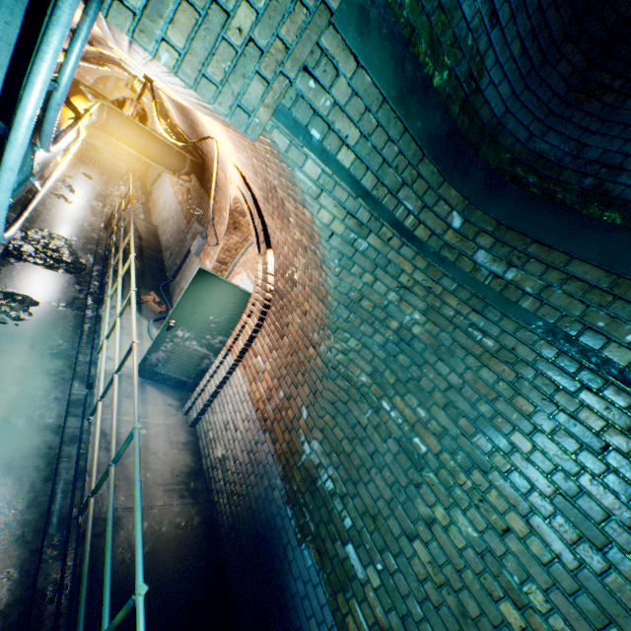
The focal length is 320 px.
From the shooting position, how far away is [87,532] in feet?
9.23

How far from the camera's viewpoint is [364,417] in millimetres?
2842

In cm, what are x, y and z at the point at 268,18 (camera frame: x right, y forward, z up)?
(-21, 142, 134)

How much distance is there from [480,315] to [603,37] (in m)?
2.08

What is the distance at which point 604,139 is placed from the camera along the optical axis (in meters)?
2.21

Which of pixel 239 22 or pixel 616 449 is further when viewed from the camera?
pixel 616 449

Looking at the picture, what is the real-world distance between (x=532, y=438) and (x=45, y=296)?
27.9ft

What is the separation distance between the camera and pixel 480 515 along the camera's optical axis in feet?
6.68

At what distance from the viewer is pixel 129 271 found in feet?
24.8

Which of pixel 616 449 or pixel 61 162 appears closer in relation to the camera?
pixel 616 449

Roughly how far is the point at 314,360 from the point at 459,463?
5.20ft

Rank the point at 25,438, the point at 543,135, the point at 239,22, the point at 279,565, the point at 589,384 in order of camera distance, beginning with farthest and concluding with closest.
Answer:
the point at 25,438, the point at 279,565, the point at 543,135, the point at 589,384, the point at 239,22

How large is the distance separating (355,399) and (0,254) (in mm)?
8163

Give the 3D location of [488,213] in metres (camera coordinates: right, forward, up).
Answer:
(1.38, 2.52, 0.82)

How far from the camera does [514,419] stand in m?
2.08

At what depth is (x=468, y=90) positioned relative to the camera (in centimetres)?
217

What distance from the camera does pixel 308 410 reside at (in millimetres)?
3260

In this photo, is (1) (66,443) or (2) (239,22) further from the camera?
(1) (66,443)

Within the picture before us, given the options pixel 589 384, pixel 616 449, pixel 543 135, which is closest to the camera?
pixel 616 449

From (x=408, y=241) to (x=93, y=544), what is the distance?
158 inches

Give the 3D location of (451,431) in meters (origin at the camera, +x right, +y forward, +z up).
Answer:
(1.00, 2.32, -0.85)

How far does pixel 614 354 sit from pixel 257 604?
3.62 metres

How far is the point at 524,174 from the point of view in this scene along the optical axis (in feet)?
7.97
